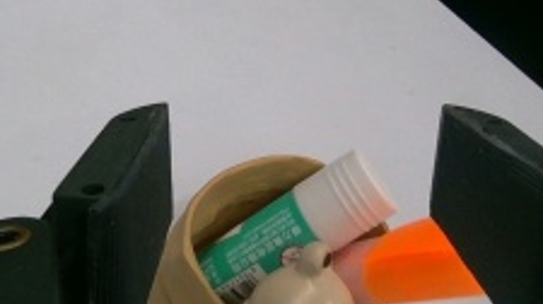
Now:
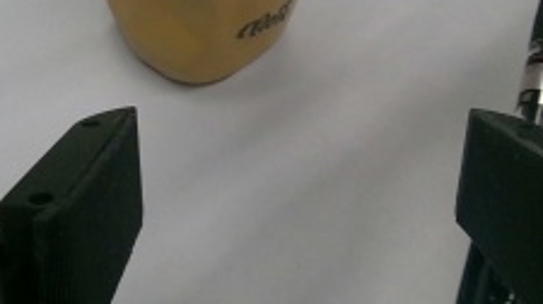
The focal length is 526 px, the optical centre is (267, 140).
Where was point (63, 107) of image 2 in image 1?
out of view
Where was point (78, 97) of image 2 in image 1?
out of view
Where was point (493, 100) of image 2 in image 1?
out of view
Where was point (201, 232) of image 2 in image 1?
out of view
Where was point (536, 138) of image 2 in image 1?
on the gripper
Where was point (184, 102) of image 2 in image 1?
out of view
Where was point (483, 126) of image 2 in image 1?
on the gripper
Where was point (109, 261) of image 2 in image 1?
on the gripper
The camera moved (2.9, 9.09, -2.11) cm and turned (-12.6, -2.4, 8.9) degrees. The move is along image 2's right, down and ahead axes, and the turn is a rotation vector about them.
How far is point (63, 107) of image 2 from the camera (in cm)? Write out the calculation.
Match in image 1: out of view, so can't triangulate
Depth by eye ≈ 21.0 cm
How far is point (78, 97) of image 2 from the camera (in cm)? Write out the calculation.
Match in image 1: out of view, so can't triangulate
Depth by eye ≈ 21.4 cm
